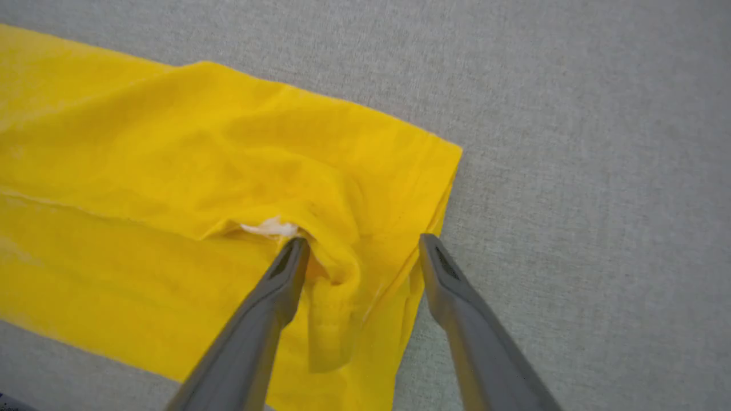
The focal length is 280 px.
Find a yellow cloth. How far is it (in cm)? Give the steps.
Location: (158, 153)
Endpoints: (152, 371), (235, 71)
Size in pixels = sqrt((235 - 152)**2 + (371 - 71)**2) = 311 px
Physical size ~ 14.4 cm
Depth = focal length * physical size / size in pixels = 280 * 14.4 / 311 = 13.0 cm
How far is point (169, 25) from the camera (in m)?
0.156
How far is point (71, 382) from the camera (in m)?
0.130
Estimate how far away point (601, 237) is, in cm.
13.9
